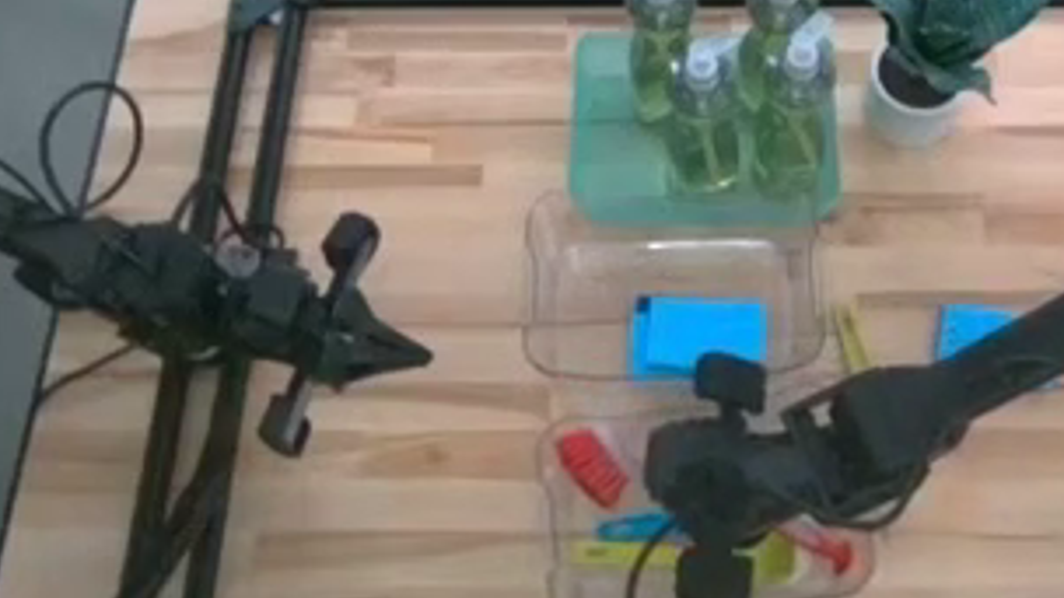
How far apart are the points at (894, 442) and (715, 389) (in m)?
0.187
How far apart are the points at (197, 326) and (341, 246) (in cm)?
12.0
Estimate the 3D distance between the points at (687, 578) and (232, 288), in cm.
40.5
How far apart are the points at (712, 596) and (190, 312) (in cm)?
42.8
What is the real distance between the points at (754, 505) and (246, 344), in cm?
40.6
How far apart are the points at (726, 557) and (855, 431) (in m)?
0.170
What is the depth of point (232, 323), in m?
0.835
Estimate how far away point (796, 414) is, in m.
0.750
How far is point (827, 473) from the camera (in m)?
0.723
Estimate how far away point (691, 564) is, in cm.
80.6
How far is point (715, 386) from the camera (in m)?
0.863
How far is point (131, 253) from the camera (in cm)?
78.1
